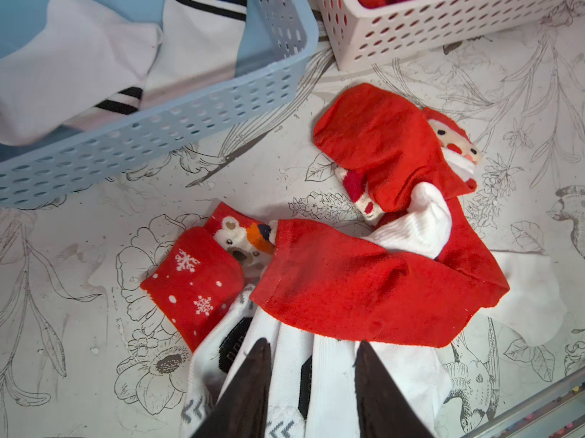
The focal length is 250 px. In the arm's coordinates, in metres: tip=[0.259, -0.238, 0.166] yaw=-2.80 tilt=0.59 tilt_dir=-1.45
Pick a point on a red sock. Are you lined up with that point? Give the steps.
Red sock: at (193, 288)
Spot straight below the gripper: (296, 298)
Error right in the picture ≈ -0.087 m
Error up in the picture ≈ 0.004 m
Picture right, in the arm's axes = (cos(yaw), sin(yaw)) = (cos(-2.80), sin(-2.80)) = (-0.942, -0.335)
Picture up, in the arm's axes = (-sin(yaw), cos(yaw)) = (0.335, -0.942)
Move = error right · picture right + error up · picture up = -0.087 · (-0.942, -0.335) + 0.004 · (0.335, -0.942) = (0.083, 0.025) m
Goal = tip + move = (0.259, -0.238) + (0.083, 0.025) = (0.342, -0.213) m
Distance to move = √(0.083² + 0.025²) = 0.087 m
Lined up (within 0.02 m)? 0.087 ≥ 0.02, so no
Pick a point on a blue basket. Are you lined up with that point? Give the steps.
Blue basket: at (25, 175)
Spot straight below the gripper: (296, 298)
Error right in the picture ≈ -0.186 m
Error up in the picture ≈ 0.084 m
Picture right, in the arm's axes = (cos(yaw), sin(yaw)) = (cos(-2.80), sin(-2.80)) = (-0.942, -0.335)
Picture up, in the arm's axes = (-sin(yaw), cos(yaw)) = (0.335, -0.942)
Move = error right · picture right + error up · picture up = -0.186 · (-0.942, -0.335) + 0.084 · (0.335, -0.942) = (0.203, -0.017) m
Goal = tip + move = (0.259, -0.238) + (0.203, -0.017) = (0.462, -0.255) m
Distance to move = √(0.203² + (-0.017)²) = 0.204 m
Lined up (within 0.02 m)? 0.204 ≥ 0.02, so no
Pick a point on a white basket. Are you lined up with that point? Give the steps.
White basket: at (383, 34)
Spot straight below the gripper: (296, 298)
Error right in the picture ≈ 0.077 m
Error up in the picture ≈ 0.214 m
Picture right, in the arm's axes = (cos(yaw), sin(yaw)) = (cos(-2.80), sin(-2.80)) = (-0.942, -0.335)
Picture up, in the arm's axes = (-sin(yaw), cos(yaw)) = (0.335, -0.942)
Move = error right · picture right + error up · picture up = 0.077 · (-0.942, -0.335) + 0.214 · (0.335, -0.942) = (-0.001, -0.227) m
Goal = tip + move = (0.259, -0.238) + (-0.001, -0.227) = (0.258, -0.465) m
Distance to move = √((-0.001)² + (-0.227)²) = 0.227 m
Lined up (within 0.02 m)? 0.227 ≥ 0.02, so no
